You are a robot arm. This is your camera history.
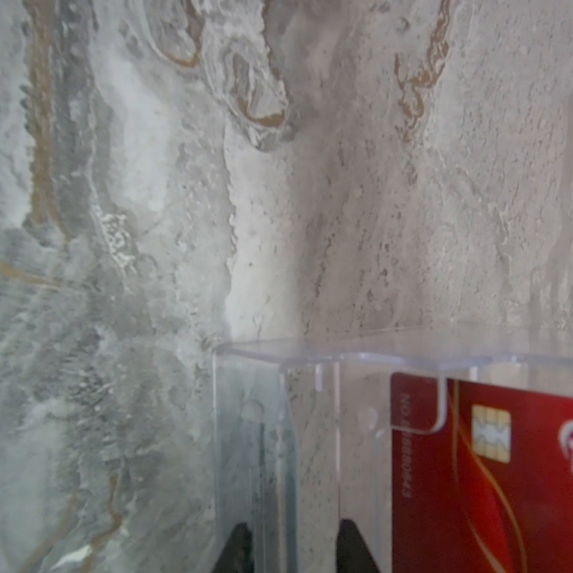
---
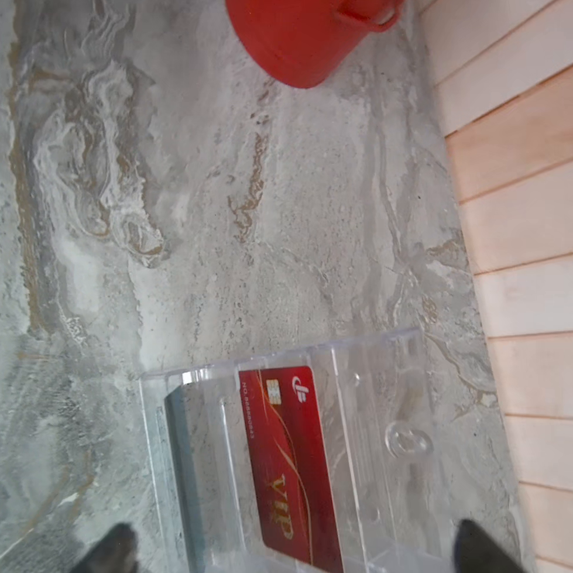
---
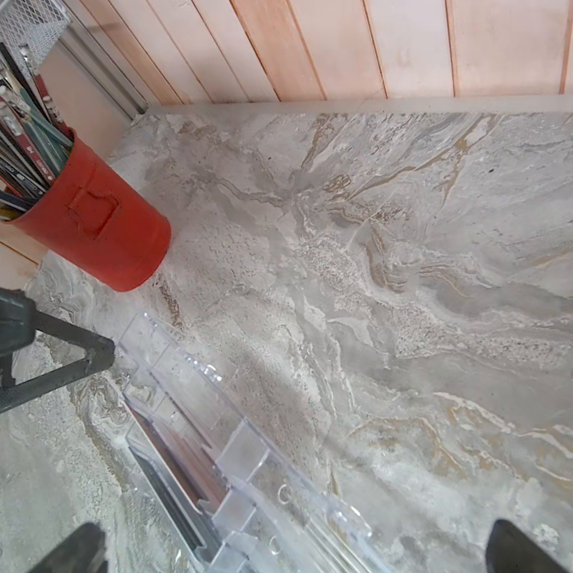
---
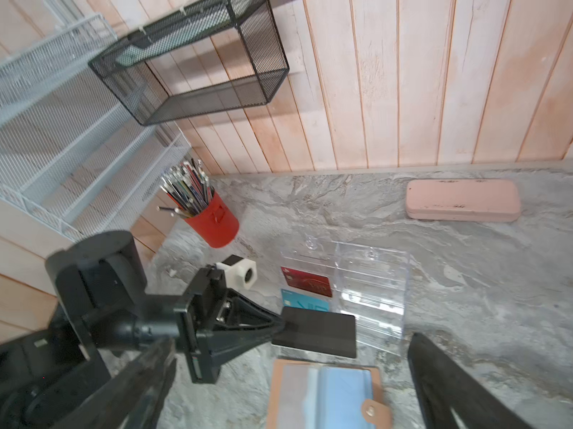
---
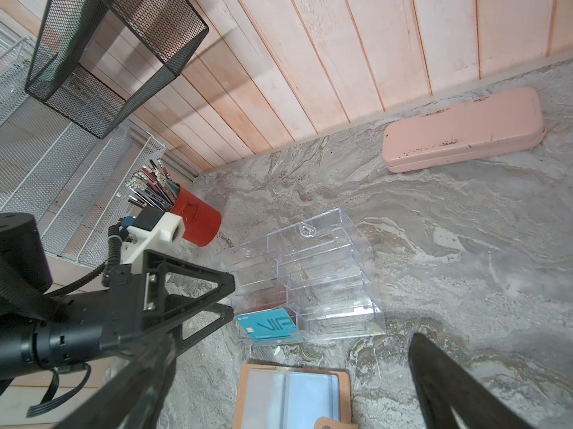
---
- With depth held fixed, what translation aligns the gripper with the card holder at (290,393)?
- left: 0.005 meters, down: 0.227 meters
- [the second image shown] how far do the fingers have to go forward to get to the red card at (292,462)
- around 0.071 meters
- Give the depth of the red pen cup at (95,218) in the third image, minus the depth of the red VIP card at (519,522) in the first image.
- 0.263 meters
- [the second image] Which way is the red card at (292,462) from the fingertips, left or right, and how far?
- left: 0.003 meters
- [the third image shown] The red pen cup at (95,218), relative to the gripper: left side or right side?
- left
